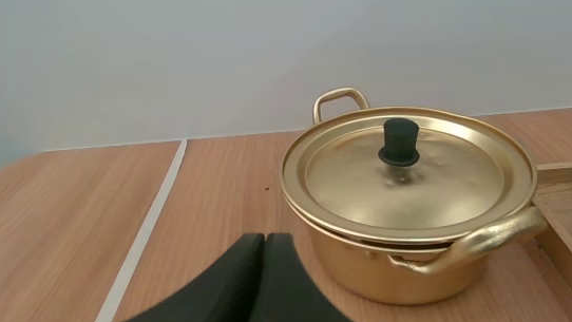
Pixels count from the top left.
Please estimate the real-world length of the black knob at 398,143, taking its longest visible dimension.
A: 6.8 cm
B: 14.7 cm
C: 3.1 cm
D: 32.0 cm

C

Kindly provide the distance between the black knob at 398,143 and the pot at 408,257.
A: 4.3 cm
B: 7.9 cm

B

Of the two, the black knob at 398,143 and the pot at 408,257, which one is farther back?
A: the pot
B: the black knob

B

In this image, is the black knob at 398,143 narrower than 0.94 cm?
A: Yes
B: No

B

